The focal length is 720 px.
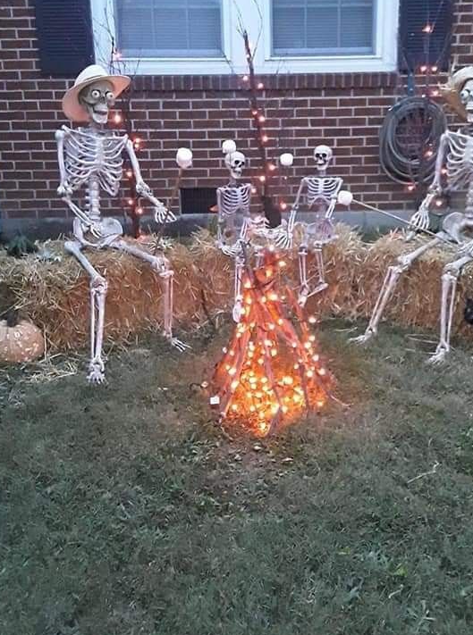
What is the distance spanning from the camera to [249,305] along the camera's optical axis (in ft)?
9.94

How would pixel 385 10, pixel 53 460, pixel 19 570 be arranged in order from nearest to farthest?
pixel 19 570 → pixel 53 460 → pixel 385 10

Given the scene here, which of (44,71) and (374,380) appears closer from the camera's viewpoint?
(374,380)

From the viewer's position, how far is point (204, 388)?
10.4 ft

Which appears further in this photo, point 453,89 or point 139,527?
point 453,89

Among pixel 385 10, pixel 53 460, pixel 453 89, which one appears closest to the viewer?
pixel 53 460

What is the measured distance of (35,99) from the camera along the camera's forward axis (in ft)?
17.8

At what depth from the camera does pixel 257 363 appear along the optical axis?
10.1ft

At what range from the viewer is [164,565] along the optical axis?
90.4 inches

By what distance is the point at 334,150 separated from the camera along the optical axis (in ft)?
18.2

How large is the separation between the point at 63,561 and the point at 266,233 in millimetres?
1767

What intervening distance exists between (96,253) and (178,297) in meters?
0.51

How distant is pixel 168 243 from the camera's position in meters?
4.13

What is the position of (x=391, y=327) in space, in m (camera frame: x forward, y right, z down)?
(3.88, 0.84, 0.05)

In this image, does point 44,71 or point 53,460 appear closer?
point 53,460

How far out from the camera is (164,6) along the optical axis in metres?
5.32

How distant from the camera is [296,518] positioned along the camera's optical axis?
243 cm

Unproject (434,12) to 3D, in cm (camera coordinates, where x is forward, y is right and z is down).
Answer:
(517, 148, -227)

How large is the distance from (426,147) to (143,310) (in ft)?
8.66

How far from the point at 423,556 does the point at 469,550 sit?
15cm

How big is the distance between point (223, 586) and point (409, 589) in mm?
557

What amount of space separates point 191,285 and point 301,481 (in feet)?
5.38

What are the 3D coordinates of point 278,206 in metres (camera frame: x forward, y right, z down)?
(4.34, 0.26, -0.68)
